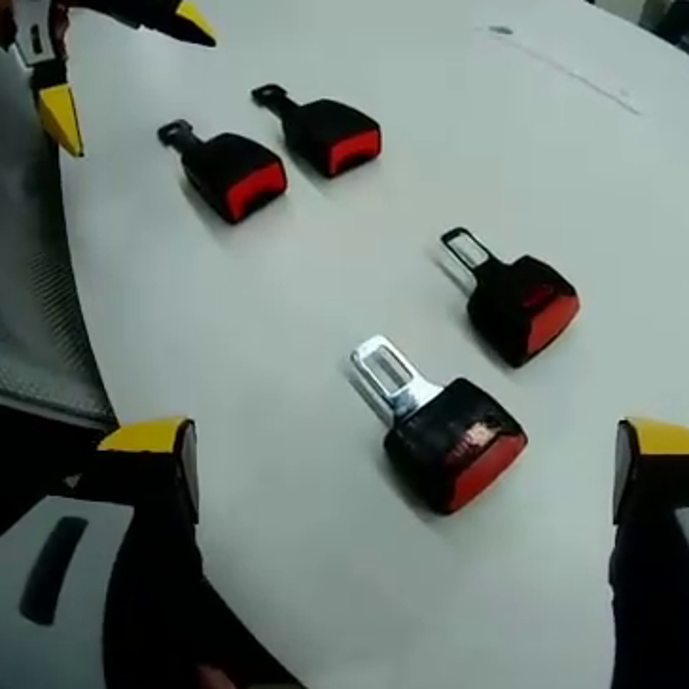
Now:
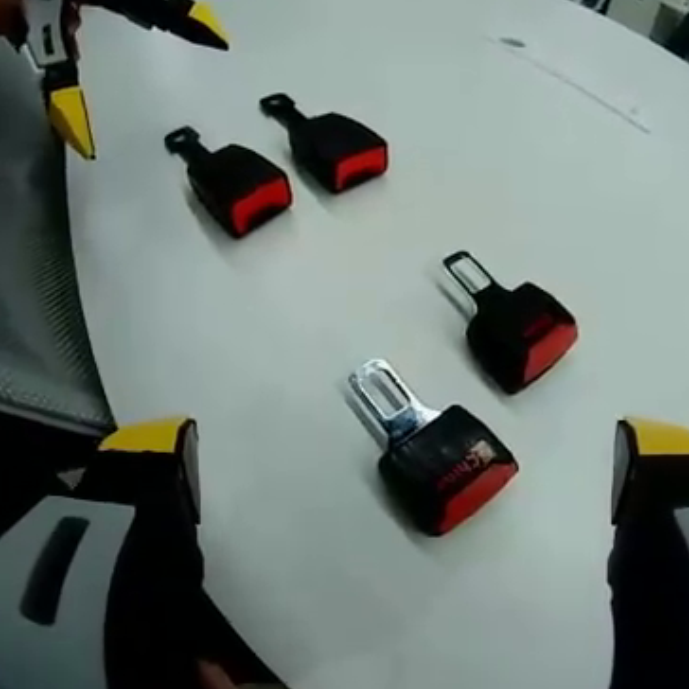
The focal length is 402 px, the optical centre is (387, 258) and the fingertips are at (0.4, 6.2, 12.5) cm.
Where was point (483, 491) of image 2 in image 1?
[492, 466]
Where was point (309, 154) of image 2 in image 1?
[302, 140]
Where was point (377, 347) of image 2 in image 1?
[377, 324]
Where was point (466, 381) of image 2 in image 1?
[469, 354]
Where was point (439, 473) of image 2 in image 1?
[446, 448]
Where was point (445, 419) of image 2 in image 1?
[450, 393]
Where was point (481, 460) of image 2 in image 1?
[489, 434]
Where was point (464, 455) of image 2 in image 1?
[471, 429]
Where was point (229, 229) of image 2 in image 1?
[225, 216]
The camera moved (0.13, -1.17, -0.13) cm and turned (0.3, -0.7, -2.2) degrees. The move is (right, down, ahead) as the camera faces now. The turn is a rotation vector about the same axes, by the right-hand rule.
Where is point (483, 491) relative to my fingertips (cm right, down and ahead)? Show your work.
In image 1: (492, 466)
Lens distortion: too large to triangulate
Depth by eye ~ 15.5 cm
Right of the camera ~ 4.3 cm
Down from the camera ~ 10.5 cm
Offset = (right, down, depth) - fingertips = (4.3, 10.5, 15.5) - (0.4, 6.2, 12.5) = (3.9, 4.3, 3.0) cm
Between the fingers? no
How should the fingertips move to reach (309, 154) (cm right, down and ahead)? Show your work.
In image 1: (302, 140)
Lens distortion: too large to triangulate
Depth by eye ~ 28.9 cm
Right of the camera ~ -5.8 cm
Down from the camera ~ -7.8 cm
Offset = (right, down, depth) - fingertips = (-5.8, -7.8, 28.9) - (0.4, 6.2, 12.5) = (-6.2, -14.0, 16.4) cm
Between the fingers? no
